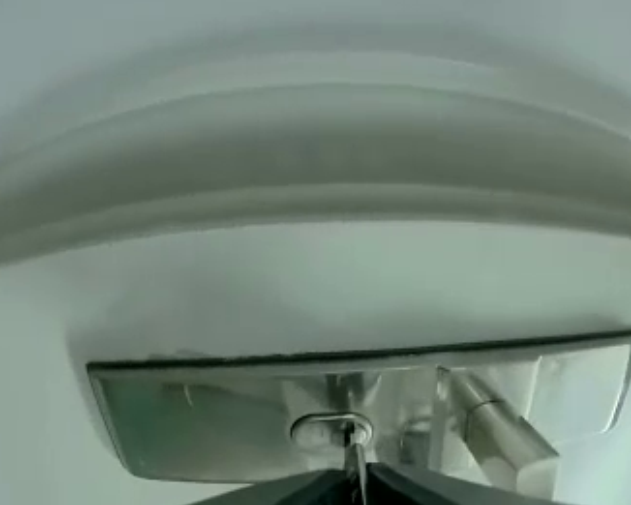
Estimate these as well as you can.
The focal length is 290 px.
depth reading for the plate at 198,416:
4.7 inches.
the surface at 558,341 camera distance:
4.7 inches.
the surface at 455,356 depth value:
4.6 inches.
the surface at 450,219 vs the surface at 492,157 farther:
The surface at 492,157.
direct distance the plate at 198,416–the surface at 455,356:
4.9 inches.
